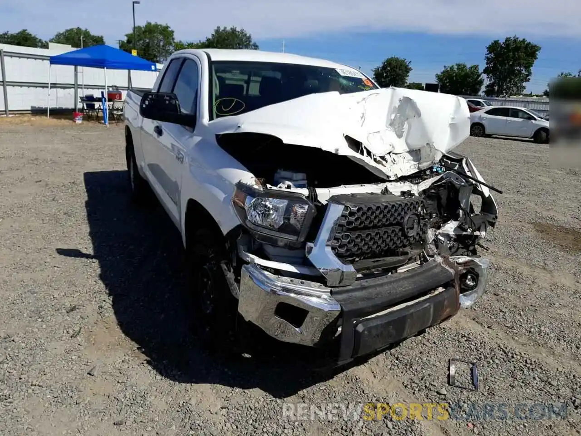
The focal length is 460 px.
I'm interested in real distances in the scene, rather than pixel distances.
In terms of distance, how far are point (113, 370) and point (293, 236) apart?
1.47 metres

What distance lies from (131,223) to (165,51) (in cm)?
5274

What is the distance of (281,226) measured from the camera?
251cm

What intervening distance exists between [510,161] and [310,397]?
1127 cm

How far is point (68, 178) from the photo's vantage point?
775 centimetres

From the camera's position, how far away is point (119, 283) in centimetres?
404

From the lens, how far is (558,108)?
2.27m

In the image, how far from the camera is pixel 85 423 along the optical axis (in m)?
2.49

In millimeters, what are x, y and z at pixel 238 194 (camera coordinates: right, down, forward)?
(-291, -131, 2615)

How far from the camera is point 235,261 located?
264 centimetres

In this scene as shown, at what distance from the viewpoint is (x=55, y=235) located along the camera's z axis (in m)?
5.12

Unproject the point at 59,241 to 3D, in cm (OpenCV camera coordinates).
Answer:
(-246, 25, 495)

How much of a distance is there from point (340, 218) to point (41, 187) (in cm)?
618

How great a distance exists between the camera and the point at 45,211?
19.5 feet

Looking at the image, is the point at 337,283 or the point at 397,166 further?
the point at 397,166

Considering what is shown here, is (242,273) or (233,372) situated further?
(233,372)

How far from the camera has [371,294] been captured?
2470mm

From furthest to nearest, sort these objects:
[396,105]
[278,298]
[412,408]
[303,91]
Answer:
[303,91] > [396,105] > [412,408] > [278,298]

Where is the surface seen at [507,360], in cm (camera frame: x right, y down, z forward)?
(149, 98, 320)

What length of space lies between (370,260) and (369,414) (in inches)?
35.0

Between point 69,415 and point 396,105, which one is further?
point 396,105

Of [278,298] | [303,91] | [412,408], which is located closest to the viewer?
[278,298]

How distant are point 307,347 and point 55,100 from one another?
2016 centimetres
